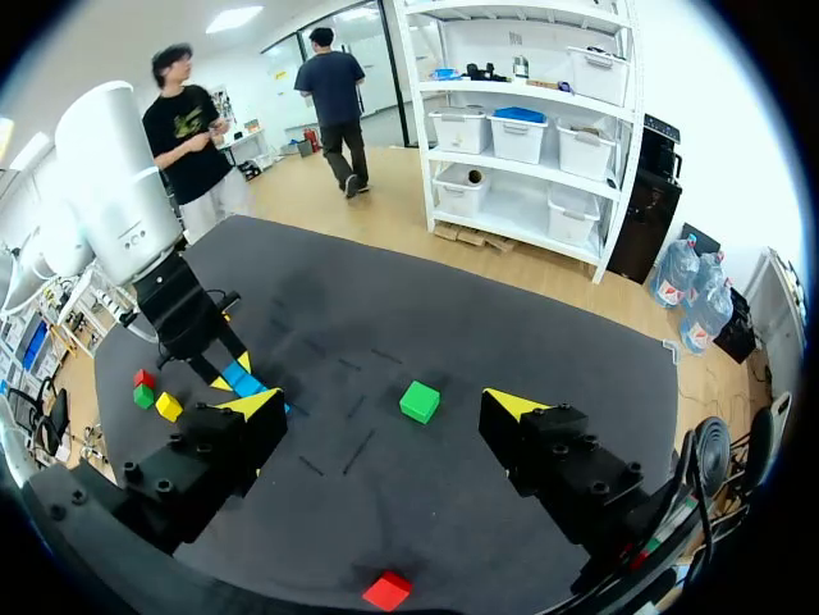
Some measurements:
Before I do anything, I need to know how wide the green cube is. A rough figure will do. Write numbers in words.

Four centimetres

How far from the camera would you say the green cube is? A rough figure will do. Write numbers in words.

Twenty-five centimetres

